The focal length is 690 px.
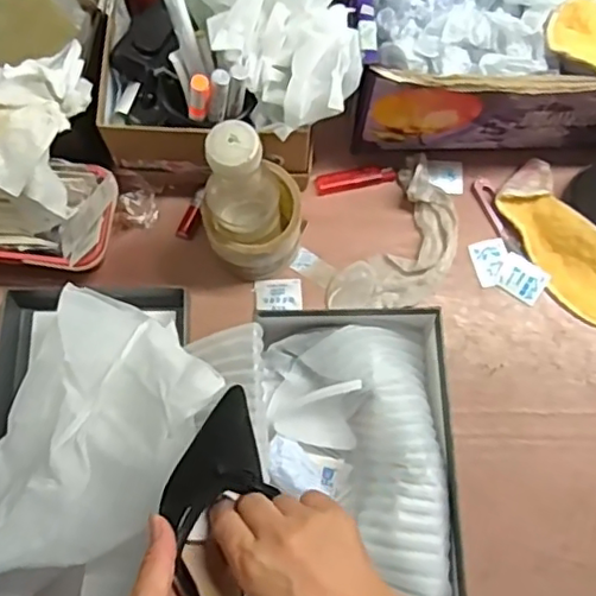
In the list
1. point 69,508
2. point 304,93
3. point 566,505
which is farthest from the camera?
point 566,505

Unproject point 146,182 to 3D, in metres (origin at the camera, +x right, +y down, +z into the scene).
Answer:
(-0.145, -0.112, 0.665)

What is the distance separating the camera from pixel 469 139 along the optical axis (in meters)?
0.679

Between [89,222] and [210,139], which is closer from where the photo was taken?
[210,139]

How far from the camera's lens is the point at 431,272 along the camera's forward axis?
66.0 cm

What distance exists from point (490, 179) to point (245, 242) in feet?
0.885

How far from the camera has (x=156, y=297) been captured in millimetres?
632

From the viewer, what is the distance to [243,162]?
50.2 centimetres

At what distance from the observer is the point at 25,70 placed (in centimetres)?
57.5

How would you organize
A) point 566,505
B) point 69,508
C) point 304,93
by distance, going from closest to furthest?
point 69,508 → point 304,93 → point 566,505

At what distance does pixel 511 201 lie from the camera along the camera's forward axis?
0.681 m

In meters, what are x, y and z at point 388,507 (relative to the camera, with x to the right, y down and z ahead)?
(0.072, 0.165, 0.547)

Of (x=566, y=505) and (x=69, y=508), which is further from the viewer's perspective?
(x=566, y=505)

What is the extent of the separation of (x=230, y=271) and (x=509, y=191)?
28.6 cm

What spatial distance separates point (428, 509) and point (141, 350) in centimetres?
25.4

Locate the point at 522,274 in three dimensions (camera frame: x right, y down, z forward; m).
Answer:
(0.219, -0.023, 0.670)

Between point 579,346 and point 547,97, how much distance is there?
0.234 meters

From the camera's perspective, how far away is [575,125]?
0.653 metres

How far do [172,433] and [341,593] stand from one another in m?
0.171

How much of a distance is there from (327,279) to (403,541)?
25.2 centimetres

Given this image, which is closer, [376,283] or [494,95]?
[494,95]

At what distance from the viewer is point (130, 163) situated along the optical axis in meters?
0.647

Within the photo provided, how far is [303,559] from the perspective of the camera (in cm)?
40.5
